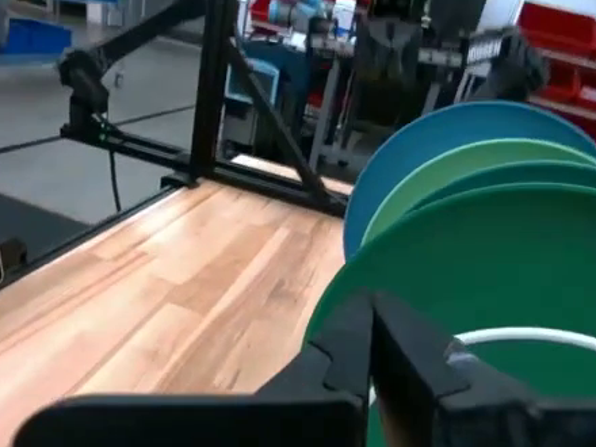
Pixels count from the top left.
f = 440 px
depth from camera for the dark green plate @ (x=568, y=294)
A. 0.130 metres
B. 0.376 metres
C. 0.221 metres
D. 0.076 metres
C. 0.221 metres
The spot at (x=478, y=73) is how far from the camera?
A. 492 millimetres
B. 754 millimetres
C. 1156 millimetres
A. 492 millimetres
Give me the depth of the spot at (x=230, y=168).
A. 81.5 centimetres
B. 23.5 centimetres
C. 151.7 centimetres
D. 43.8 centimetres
A. 81.5 centimetres
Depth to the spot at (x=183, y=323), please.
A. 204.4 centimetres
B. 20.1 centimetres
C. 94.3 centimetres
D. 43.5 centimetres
D. 43.5 centimetres
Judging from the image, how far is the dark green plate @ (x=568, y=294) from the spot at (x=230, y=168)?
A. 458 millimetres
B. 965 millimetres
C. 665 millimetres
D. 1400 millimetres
C. 665 millimetres
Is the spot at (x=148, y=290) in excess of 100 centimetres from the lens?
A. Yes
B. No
B. No
